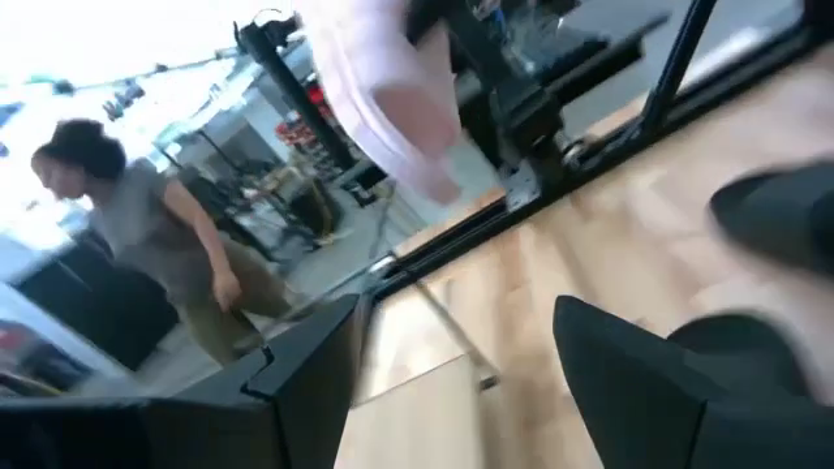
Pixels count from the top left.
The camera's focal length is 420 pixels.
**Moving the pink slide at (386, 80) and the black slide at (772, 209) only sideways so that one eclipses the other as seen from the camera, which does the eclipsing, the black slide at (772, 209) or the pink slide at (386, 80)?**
the pink slide

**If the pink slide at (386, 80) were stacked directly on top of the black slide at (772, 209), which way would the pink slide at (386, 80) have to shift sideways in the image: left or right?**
right

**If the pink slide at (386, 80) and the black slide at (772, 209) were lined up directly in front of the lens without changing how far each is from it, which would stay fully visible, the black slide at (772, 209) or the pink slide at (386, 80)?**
the pink slide

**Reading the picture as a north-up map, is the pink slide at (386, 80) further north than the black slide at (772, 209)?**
yes

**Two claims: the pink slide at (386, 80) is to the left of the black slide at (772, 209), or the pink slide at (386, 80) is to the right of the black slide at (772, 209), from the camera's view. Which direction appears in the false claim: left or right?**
right

